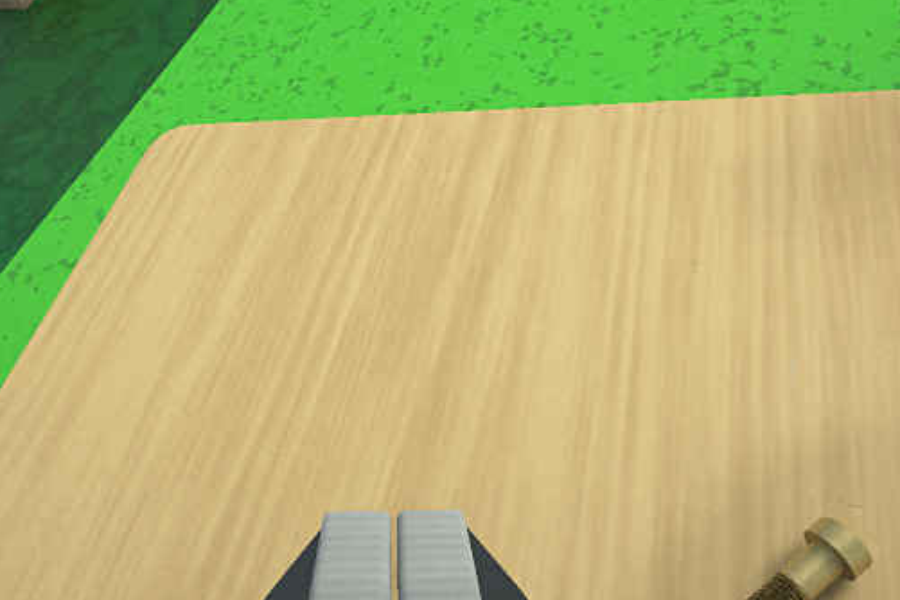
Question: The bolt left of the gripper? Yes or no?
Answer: No.

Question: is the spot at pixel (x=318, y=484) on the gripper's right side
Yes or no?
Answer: No.

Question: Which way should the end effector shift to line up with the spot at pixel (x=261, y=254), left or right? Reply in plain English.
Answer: To center on the spot at pixel (x=261, y=254), the arm must translate left.

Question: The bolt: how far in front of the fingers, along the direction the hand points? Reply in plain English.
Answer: The remaining forward travel before the fingers are even with the bolt is 5.4 cm.

